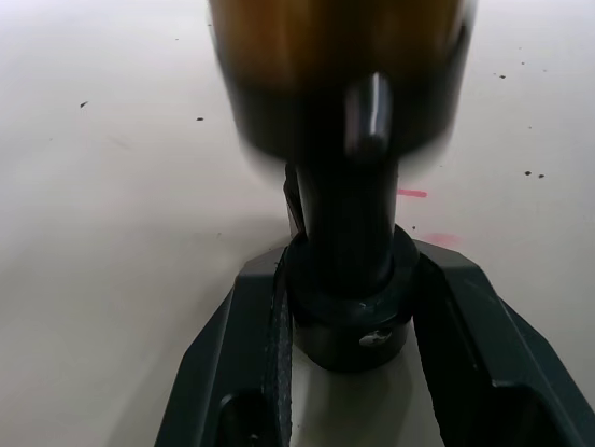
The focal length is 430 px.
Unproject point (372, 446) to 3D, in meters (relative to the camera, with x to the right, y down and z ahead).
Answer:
(0.015, 0.044, 0.084)

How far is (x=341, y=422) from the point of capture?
0.286 feet

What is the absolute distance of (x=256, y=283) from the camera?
7.6cm

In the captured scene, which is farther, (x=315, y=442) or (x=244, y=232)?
(x=244, y=232)

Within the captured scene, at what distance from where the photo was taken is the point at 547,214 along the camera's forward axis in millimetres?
119

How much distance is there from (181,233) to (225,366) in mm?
63

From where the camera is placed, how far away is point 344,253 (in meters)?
0.07

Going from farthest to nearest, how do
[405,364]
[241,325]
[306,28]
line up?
[405,364], [241,325], [306,28]

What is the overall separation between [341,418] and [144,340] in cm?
4.8

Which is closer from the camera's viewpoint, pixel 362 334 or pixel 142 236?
pixel 362 334

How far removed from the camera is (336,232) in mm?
68

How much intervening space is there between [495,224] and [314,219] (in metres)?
0.07

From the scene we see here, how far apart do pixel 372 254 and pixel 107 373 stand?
6.5 cm

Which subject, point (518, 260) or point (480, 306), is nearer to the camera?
point (480, 306)

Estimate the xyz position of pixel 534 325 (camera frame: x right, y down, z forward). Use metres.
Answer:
(0.056, 0.024, 0.099)

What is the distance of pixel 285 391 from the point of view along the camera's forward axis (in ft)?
0.23

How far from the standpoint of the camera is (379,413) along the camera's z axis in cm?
8.8

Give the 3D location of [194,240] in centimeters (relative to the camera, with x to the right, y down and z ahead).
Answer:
(-2.8, 0.5, 11.6)

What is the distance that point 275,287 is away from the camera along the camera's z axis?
2.98 inches

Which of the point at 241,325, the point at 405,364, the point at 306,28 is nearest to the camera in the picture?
the point at 306,28

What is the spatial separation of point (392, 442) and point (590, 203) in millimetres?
91

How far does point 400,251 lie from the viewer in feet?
0.28
